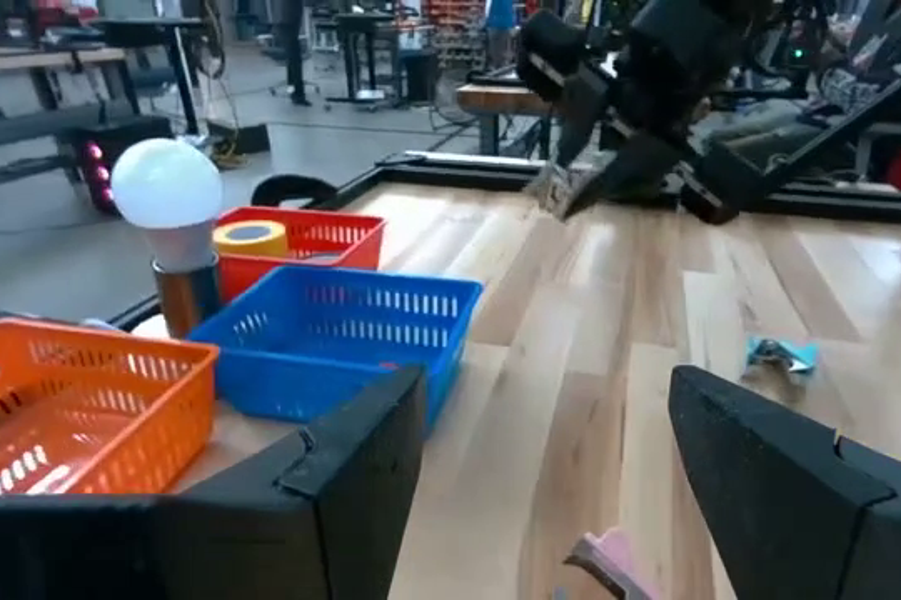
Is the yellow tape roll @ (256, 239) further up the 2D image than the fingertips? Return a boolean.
True.
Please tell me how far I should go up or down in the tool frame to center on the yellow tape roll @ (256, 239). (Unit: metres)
Move 0.048m down.
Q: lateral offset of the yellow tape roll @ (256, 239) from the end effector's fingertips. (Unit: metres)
From here, 0.222m to the left.
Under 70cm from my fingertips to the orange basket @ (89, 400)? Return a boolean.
true
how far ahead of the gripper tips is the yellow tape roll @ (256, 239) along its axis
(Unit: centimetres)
Approximately 35.4cm.
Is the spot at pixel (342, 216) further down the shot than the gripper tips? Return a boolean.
False.
